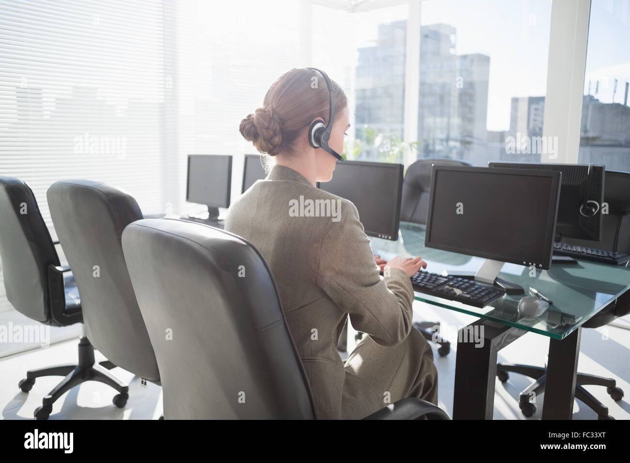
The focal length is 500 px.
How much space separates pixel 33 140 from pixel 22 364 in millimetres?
1503

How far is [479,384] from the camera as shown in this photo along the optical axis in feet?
5.56

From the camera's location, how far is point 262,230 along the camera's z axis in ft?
4.08

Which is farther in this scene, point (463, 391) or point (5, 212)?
point (5, 212)

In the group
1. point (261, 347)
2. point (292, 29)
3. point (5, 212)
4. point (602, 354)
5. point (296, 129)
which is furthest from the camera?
point (292, 29)

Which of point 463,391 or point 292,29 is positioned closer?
point 463,391

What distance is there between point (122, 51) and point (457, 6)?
10.5 ft

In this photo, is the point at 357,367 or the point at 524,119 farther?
the point at 524,119

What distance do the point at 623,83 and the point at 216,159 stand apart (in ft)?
10.1

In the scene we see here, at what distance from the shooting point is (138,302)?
111cm

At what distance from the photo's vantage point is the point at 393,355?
1601 mm

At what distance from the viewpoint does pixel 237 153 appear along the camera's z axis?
15.8 feet

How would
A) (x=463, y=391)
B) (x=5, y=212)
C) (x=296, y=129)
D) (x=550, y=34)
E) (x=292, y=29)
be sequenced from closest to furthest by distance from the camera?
(x=296, y=129), (x=463, y=391), (x=5, y=212), (x=550, y=34), (x=292, y=29)

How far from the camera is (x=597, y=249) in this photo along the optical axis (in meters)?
2.59

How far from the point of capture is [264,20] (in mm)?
4848

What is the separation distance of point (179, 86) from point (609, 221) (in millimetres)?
3341

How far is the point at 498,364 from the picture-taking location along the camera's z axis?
2787 millimetres

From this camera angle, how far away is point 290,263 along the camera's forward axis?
1192 mm

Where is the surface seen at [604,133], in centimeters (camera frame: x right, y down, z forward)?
(226, -77, 389)

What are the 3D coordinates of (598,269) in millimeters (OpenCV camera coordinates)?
(1302, 172, 2285)

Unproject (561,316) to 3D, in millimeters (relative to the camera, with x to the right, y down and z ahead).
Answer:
(815, 283, 1647)

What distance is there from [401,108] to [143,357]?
14.9 feet

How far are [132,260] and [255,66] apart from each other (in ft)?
13.7
